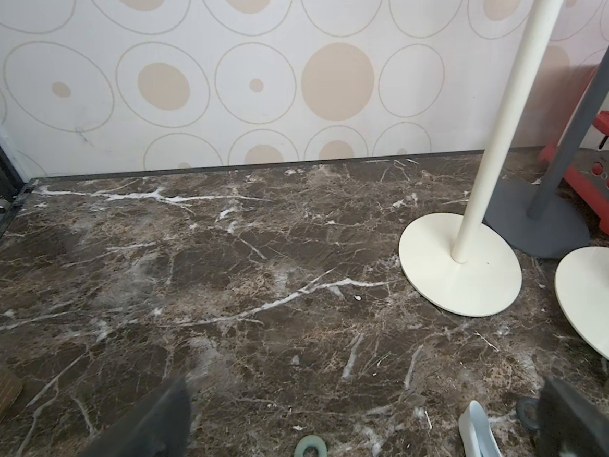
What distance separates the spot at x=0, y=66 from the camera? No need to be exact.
437 mm.
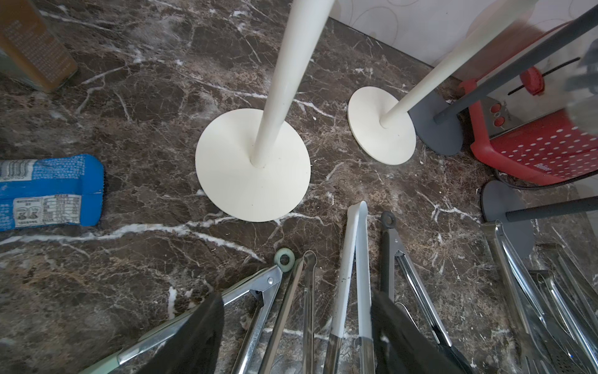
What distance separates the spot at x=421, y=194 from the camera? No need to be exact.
343 mm.
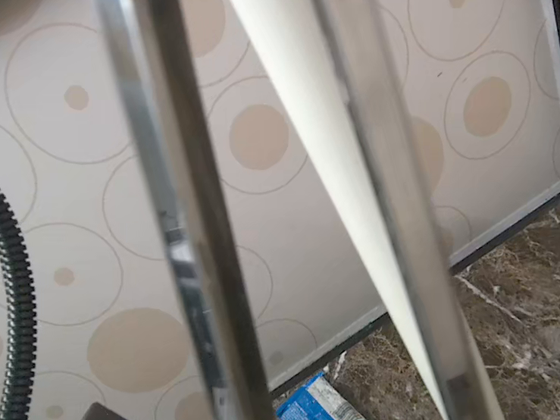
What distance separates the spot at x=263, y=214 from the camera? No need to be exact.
528 mm.
